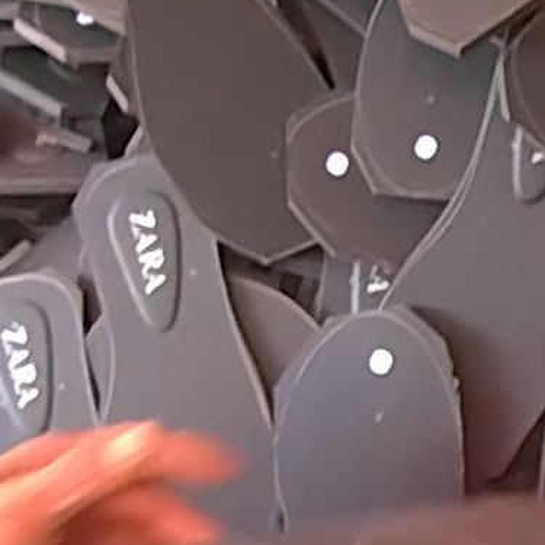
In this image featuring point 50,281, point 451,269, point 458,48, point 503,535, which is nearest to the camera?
point 503,535

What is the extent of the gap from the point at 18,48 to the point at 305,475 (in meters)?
0.328

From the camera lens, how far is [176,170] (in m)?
0.542

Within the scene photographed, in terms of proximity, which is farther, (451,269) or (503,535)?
(451,269)

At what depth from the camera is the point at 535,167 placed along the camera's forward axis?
49.1cm

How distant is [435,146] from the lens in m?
0.514

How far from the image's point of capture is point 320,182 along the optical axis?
1.747 ft

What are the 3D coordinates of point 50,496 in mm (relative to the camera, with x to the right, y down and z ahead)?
(-79, 80, 362)

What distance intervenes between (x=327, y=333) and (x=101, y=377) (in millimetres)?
137

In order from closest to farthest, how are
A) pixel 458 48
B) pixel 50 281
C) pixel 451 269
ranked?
pixel 458 48
pixel 451 269
pixel 50 281

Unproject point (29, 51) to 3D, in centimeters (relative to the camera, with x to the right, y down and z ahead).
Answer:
(-15.5, -14.2, 64.3)

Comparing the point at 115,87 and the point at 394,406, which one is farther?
the point at 115,87

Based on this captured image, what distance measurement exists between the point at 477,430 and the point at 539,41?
19.8 centimetres

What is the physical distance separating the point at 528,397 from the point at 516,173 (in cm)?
11.5

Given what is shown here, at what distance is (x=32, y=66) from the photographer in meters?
0.645

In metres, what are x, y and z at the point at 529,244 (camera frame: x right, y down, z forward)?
(0.133, -0.014, 0.496)

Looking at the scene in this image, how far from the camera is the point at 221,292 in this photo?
0.545m

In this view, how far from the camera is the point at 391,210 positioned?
0.537 metres

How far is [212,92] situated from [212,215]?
0.067 metres

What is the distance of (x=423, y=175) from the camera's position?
515mm

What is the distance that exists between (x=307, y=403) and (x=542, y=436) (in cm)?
12.3

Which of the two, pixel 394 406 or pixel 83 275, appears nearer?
pixel 394 406

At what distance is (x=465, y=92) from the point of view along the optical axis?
51.1 centimetres
